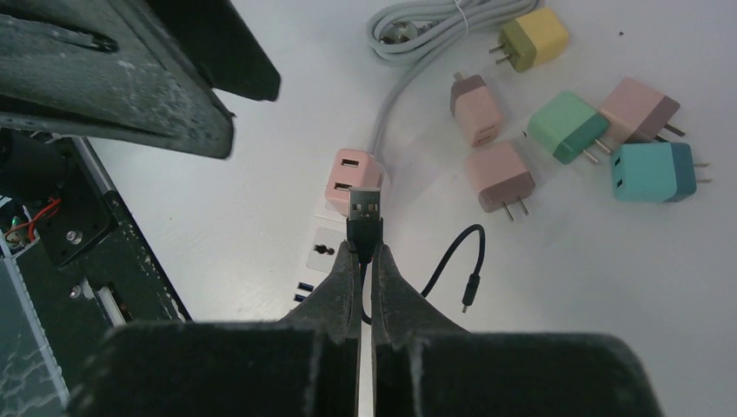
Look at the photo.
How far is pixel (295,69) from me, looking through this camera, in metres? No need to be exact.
0.39 m.
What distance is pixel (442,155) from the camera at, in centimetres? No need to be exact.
33 cm.
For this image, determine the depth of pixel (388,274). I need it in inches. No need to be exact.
4 in.
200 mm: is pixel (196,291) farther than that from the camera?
Yes.
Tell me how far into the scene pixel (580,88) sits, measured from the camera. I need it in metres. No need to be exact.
0.33 m.
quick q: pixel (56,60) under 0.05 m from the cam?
No.
